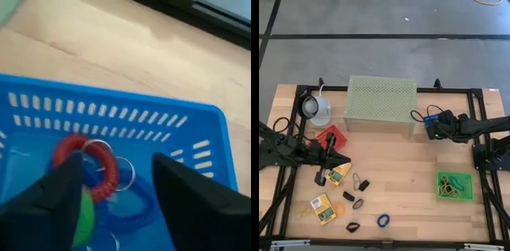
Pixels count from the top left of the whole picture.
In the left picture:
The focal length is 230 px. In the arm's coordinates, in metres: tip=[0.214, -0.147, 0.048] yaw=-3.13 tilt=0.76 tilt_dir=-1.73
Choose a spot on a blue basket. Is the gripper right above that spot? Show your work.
Blue basket: pixel (2, 132)
Going straight down, the gripper lands at: (104, 177)
Gap right in the image ~ -0.069 m
Gap up in the image ~ 0.028 m
Image right, in the arm's axes = (cos(yaw), sin(yaw)) = (cos(-3.13), sin(-3.13)) = (-1.000, -0.012)
Image up, in the arm's axes = (-sin(yaw), cos(yaw)) = (0.012, -1.000)
Move = gap right * image right + gap up * image up = -0.069 * (-1.000, -0.012) + 0.028 * (0.012, -1.000) = (0.069, -0.027) m
Target = tip + move = (0.214, -0.147) + (0.069, -0.027) = (0.283, -0.174) m
Length of the move = sqrt(0.069**2 + (-0.027)**2) = 0.074 m
Lined up (within 0.02 m)? 0.074 >= 0.02, so no
